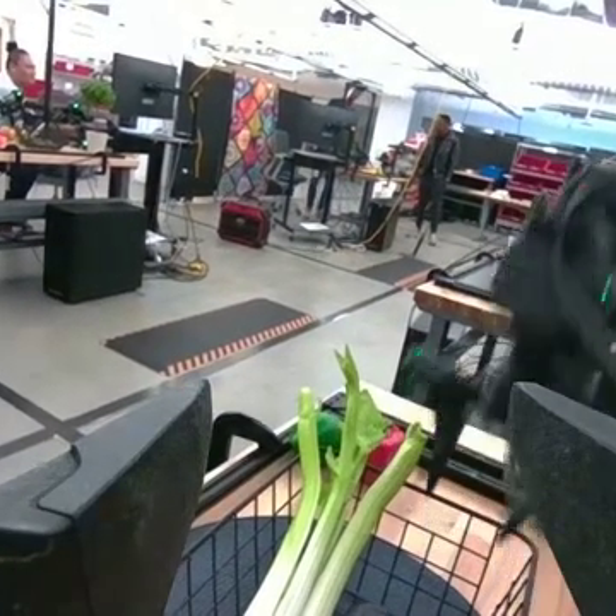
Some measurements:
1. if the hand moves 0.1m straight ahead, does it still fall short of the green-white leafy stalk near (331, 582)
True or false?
True.
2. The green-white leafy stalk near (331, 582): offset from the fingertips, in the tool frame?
Left 0.4cm, down 29.7cm and forward 24.3cm.
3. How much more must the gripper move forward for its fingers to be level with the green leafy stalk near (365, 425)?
Approximately 36.4cm.
